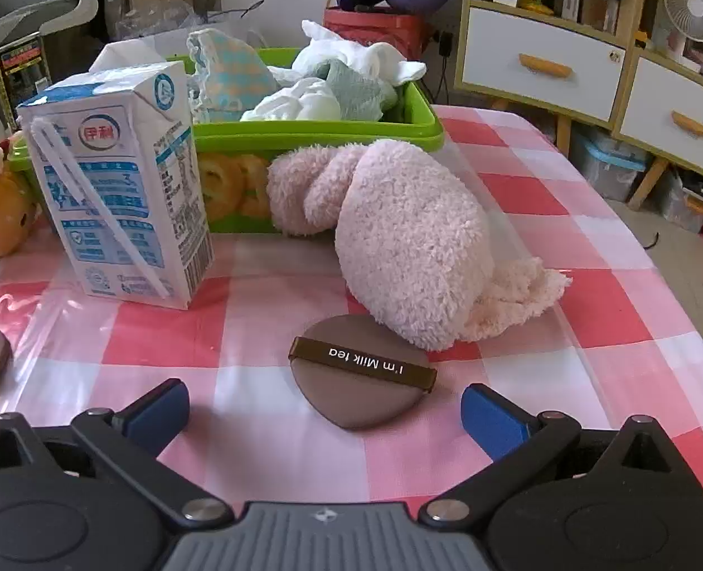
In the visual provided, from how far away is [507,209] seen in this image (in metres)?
0.254

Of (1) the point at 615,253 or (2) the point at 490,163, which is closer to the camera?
(1) the point at 615,253

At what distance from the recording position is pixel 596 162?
0.854m

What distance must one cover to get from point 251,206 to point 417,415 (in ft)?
0.438

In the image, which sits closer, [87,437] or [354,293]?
[87,437]

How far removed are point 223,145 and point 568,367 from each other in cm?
18.3

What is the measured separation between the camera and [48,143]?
12.2 cm

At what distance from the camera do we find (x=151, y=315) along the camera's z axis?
0.570ft

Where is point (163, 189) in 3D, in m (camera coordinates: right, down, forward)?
(-0.069, -0.036, 0.139)

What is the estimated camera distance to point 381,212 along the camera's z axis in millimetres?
154

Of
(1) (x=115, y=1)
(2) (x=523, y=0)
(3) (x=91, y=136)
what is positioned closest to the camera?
(3) (x=91, y=136)

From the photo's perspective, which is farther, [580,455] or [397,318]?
[397,318]

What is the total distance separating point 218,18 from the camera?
38.16 inches

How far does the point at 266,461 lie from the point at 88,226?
0.121m

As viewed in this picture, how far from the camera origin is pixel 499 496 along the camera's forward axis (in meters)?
0.060

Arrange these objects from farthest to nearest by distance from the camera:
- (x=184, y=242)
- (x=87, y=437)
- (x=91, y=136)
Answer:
(x=184, y=242), (x=91, y=136), (x=87, y=437)

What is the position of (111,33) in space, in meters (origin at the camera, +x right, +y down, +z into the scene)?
(-0.711, -0.772, 0.928)

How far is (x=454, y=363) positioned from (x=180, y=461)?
11.1 centimetres

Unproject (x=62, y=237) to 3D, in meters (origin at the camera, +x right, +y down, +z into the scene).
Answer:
(-0.131, -0.022, 0.155)

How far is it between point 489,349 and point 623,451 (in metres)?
0.102

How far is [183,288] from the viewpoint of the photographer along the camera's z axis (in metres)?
0.172

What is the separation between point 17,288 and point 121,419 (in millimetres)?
170

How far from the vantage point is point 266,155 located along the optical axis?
0.185 metres
